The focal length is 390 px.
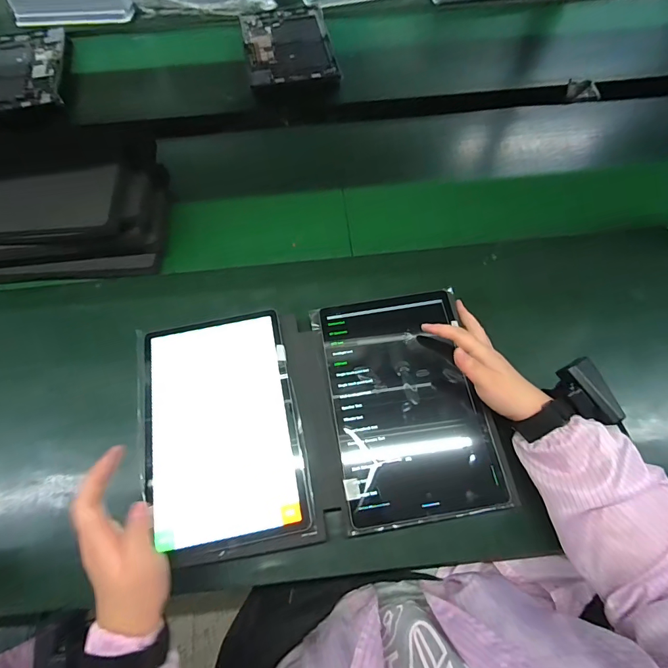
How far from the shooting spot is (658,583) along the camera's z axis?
33.9 cm

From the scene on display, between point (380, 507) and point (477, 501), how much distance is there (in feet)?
0.328

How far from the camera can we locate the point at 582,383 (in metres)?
0.408

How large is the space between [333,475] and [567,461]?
237 millimetres

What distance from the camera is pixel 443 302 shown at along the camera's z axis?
1.640ft

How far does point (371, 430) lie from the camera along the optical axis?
43.6cm

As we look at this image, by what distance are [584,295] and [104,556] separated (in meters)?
0.631

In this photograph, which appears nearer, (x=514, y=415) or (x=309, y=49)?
(x=514, y=415)

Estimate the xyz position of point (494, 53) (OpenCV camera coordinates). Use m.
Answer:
(0.390, -0.682, 0.952)

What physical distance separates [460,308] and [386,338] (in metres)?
0.110

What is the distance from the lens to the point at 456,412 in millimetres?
442

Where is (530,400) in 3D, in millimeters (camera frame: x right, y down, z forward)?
(210, 71, 417)

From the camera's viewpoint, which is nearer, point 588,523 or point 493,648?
point 493,648

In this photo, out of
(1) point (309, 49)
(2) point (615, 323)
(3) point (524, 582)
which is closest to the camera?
(3) point (524, 582)

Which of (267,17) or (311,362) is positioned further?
(267,17)

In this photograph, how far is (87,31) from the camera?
0.810 m

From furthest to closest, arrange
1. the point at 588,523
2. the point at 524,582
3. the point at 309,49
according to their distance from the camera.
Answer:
the point at 309,49 > the point at 524,582 > the point at 588,523

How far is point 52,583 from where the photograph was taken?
1.441 feet

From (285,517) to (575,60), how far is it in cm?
120.1

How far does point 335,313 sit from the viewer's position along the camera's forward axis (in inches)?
19.54

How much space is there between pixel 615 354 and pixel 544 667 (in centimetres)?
41.3

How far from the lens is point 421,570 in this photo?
46.4 cm

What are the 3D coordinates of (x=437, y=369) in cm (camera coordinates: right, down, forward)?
(12.2, 4.2, 46.2)
